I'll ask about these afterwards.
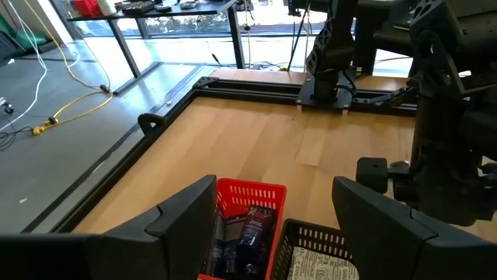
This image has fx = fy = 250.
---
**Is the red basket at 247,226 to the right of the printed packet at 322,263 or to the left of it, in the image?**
left

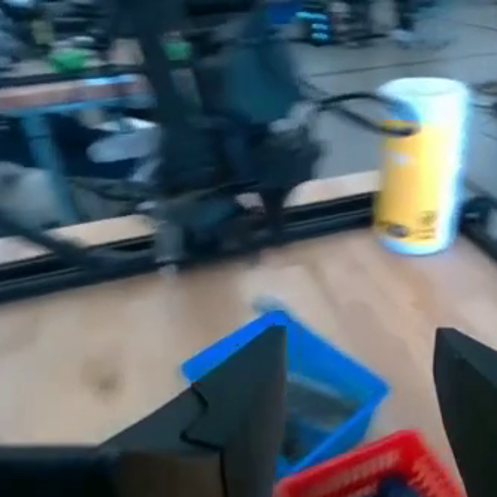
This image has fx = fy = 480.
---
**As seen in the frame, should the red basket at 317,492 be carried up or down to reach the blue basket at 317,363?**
up

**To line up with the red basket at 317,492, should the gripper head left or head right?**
left

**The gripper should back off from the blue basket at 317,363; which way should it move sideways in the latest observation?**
right

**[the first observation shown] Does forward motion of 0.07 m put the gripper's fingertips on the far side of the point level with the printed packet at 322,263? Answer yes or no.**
no

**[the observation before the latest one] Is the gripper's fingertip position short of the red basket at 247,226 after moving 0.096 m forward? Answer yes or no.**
yes

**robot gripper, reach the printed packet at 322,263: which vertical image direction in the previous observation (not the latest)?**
down

